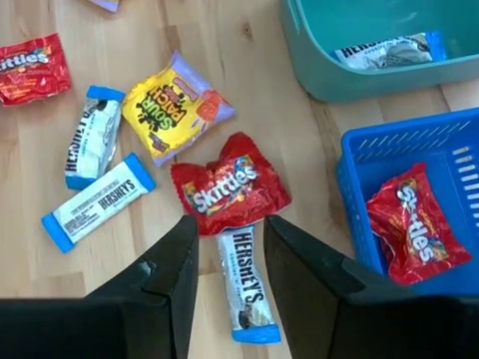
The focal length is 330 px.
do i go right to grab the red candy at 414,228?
Yes
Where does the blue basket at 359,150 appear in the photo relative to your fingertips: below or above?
The blue basket at 359,150 appears above the fingertips in the photo.
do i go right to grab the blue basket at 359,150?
Yes
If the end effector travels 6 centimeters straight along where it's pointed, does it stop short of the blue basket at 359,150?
Yes
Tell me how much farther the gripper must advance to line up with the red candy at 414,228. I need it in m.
I'd say 0.112 meters.
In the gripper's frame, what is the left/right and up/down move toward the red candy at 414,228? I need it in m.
Move the gripper 0.140 meters to the right and 0.061 meters down.
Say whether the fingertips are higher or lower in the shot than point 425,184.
The fingertips are lower in the shot.
